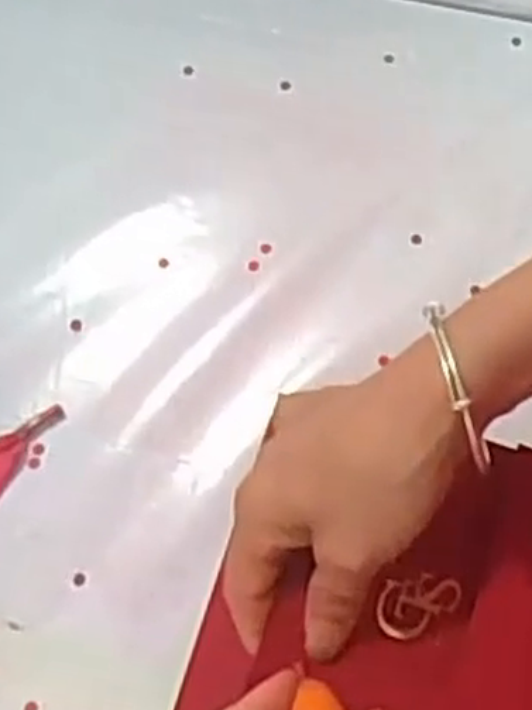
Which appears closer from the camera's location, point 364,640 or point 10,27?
point 364,640

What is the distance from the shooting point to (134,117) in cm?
53.2

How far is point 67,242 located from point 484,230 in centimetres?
19.9

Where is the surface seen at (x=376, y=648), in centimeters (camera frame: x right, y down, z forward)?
(4.1, 10.6, 39.7)

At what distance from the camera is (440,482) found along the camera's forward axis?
345 millimetres

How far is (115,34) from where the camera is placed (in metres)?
0.55

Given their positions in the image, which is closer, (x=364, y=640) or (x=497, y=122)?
(x=364, y=640)

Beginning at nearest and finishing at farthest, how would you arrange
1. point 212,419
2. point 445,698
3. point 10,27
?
point 445,698, point 212,419, point 10,27

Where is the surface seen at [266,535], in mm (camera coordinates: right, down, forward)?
(1, 60, 369)

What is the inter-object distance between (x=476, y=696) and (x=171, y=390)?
0.605ft

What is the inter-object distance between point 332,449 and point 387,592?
0.08 meters

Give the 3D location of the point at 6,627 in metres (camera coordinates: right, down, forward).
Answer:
(-0.104, 0.109, 0.464)

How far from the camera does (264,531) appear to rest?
1.211 ft

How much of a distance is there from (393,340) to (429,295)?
2.7 centimetres

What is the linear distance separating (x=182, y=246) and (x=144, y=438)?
92mm

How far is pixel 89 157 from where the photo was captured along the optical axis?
524 mm

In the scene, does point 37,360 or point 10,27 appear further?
point 10,27

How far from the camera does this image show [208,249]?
50.0 centimetres

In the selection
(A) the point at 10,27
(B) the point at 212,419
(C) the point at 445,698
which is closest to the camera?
(C) the point at 445,698

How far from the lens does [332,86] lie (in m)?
0.52

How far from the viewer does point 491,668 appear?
1.296 ft

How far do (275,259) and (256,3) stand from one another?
0.481 ft

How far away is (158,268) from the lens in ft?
1.65
